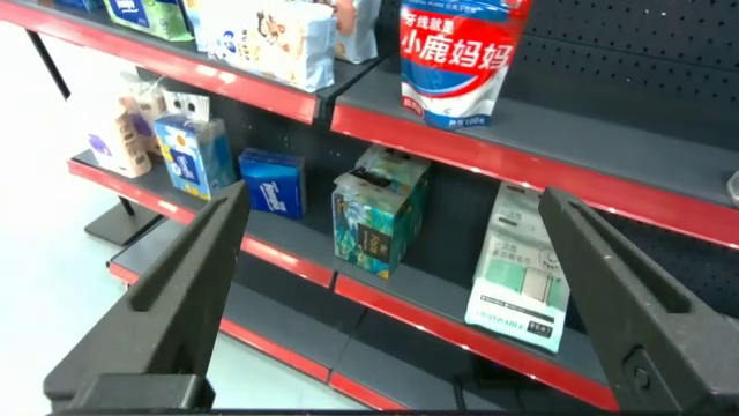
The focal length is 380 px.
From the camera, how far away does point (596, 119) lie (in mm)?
545

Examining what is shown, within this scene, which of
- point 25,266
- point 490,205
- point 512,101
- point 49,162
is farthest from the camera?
point 49,162

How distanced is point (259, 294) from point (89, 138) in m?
0.59

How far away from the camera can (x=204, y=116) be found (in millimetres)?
813

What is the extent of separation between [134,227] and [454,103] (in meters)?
1.31

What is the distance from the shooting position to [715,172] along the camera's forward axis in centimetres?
46.2

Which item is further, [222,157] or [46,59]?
[46,59]

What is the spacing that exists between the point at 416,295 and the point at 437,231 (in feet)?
0.63

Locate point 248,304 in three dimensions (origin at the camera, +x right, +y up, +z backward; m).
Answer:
(-0.351, -0.265, -1.105)

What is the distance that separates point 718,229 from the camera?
0.42 meters

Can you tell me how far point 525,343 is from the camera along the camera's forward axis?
698mm

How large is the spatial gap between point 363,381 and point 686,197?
0.80 m

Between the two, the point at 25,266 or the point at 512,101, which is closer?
the point at 512,101

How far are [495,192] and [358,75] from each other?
0.42m

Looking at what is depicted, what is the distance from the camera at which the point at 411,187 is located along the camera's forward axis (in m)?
0.73

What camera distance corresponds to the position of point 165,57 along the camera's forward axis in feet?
2.04

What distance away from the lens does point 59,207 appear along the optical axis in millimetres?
1423

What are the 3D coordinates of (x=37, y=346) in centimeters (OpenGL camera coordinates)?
(-94.1, -37.6, -107.4)

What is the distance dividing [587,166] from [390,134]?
245 mm

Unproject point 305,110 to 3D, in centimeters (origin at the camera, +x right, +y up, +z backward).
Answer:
(-9.2, 14.9, -54.9)

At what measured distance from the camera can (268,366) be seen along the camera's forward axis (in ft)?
3.55

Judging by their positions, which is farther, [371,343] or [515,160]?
[371,343]

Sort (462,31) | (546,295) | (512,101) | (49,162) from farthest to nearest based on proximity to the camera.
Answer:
(49,162)
(546,295)
(512,101)
(462,31)
